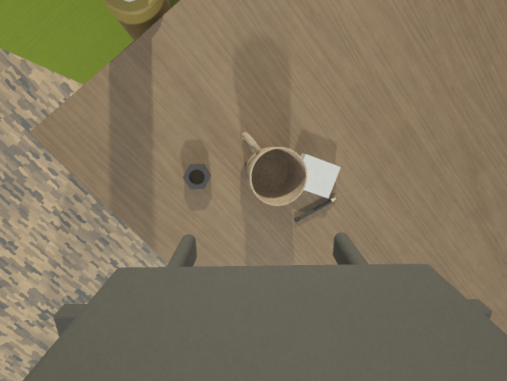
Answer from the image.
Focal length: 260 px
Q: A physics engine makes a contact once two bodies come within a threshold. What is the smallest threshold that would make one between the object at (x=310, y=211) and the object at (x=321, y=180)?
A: around 0.4in
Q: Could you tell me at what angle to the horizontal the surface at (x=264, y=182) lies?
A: around 0 degrees
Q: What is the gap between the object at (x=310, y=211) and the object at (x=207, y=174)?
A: around 6.6in
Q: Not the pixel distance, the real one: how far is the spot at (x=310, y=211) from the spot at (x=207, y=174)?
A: around 7.7in
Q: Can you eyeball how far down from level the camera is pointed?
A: around 77 degrees
